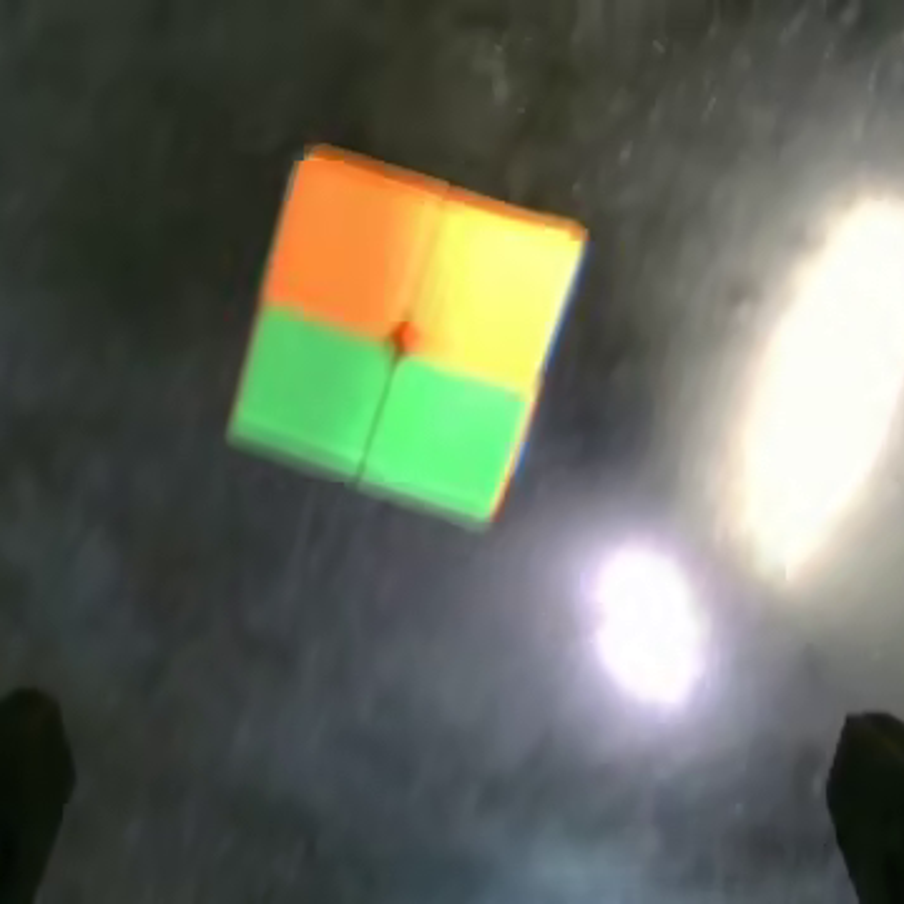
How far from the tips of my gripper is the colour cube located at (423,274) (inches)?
3.1 in
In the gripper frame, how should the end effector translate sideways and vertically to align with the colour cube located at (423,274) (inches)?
0.3 in left, 1.3 in up
